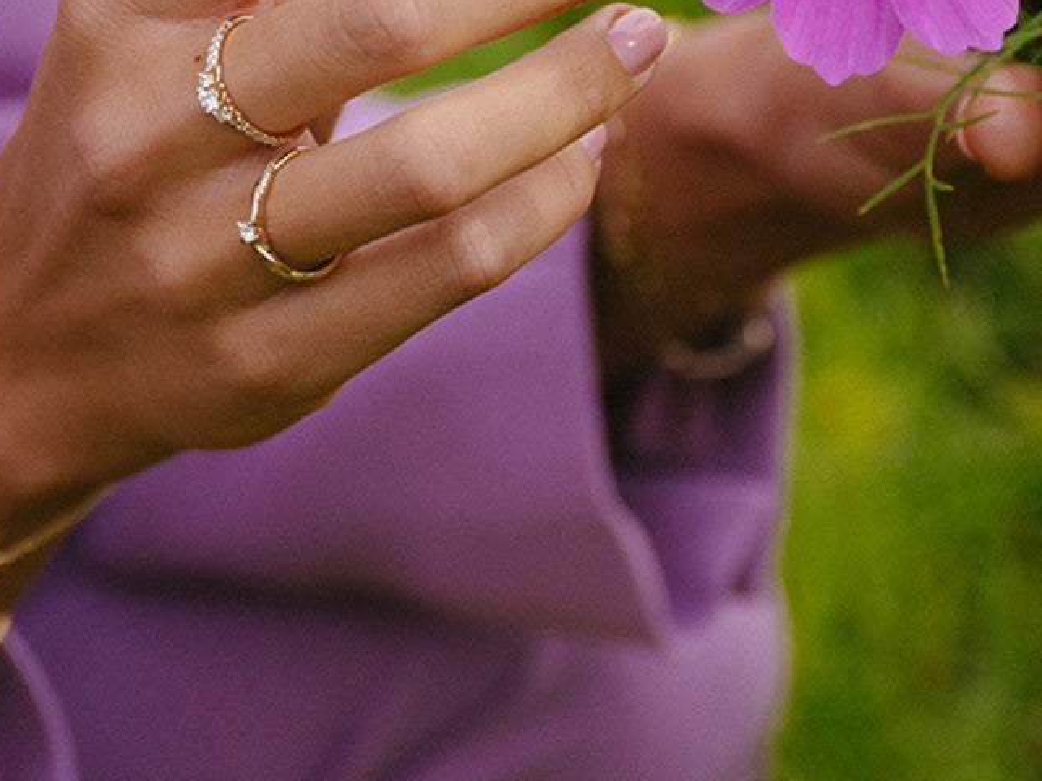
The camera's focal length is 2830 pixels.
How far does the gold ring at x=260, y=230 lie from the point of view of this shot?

Roughly 41.9 cm from the viewpoint.

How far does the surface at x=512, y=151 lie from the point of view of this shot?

Roughly 41.1 cm from the viewpoint.

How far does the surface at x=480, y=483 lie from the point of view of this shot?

Roughly 60.1 cm from the viewpoint.

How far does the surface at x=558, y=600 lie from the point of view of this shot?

Roughly 60.5 cm from the viewpoint.

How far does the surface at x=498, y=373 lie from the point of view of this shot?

Roughly 59.8 cm from the viewpoint.

